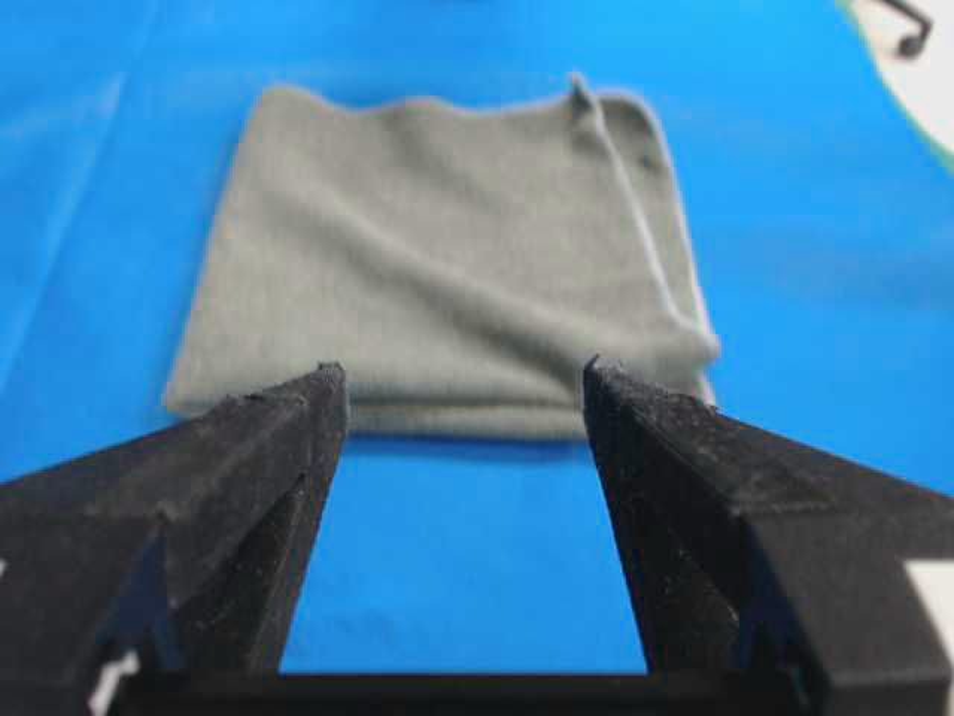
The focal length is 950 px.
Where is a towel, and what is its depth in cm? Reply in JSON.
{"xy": [433, 254], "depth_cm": 47.7}
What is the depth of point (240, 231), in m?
0.477
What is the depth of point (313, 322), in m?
0.439
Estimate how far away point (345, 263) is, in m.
0.468
